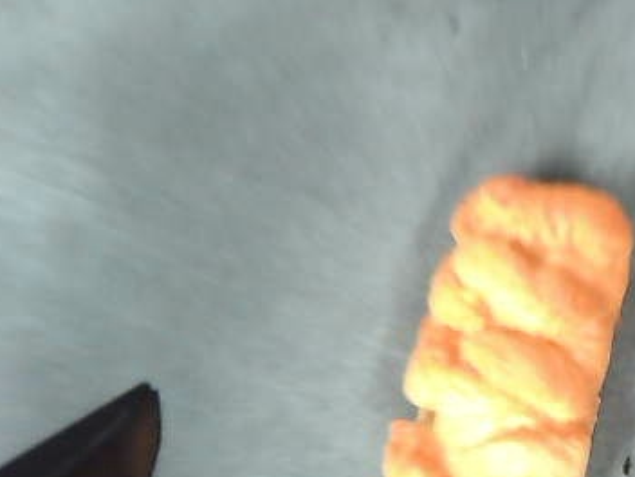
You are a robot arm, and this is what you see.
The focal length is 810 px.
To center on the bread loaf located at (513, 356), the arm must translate right.
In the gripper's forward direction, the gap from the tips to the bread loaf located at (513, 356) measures 9.2 centimetres.
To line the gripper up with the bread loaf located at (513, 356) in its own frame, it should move 2.9 centimetres to the right and 4.7 centimetres down.
